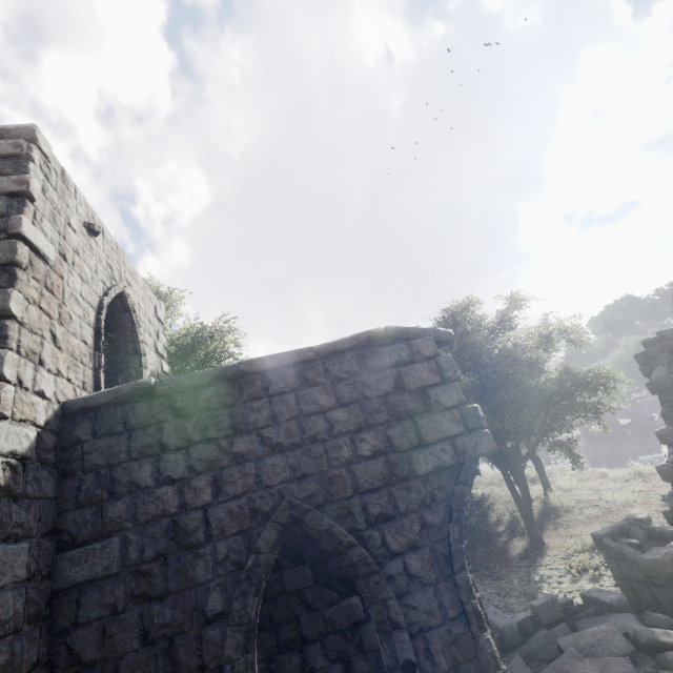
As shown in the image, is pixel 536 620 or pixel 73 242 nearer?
pixel 73 242

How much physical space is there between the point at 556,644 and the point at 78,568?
26.6ft

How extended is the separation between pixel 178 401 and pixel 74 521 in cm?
182

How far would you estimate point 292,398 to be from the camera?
517 cm

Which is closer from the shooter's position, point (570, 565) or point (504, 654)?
point (504, 654)

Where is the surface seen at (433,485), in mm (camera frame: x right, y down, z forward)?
(1395, 2133, 4824)

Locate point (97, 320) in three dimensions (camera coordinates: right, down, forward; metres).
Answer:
(-4.47, -0.30, 6.28)

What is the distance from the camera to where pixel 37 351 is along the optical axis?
4512mm

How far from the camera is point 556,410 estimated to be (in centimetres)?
1144

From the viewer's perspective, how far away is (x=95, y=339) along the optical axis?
20.0 ft

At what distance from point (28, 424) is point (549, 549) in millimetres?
16240

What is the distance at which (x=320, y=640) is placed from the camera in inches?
244

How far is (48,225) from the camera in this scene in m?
5.41

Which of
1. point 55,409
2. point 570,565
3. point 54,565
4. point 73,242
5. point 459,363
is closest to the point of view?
point 54,565

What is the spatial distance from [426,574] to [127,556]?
147 inches

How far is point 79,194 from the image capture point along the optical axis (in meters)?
6.71

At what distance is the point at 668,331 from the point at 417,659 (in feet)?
38.0

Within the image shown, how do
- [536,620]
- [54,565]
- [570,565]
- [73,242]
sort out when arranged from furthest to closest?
[570,565] > [536,620] > [73,242] > [54,565]

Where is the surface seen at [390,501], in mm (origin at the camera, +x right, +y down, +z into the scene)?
(753, 2289, 4680)

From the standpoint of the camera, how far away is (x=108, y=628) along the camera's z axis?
12.5ft

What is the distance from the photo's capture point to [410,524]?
4578 millimetres

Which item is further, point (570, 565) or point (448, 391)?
point (570, 565)

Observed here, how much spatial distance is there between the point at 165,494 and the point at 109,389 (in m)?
1.76
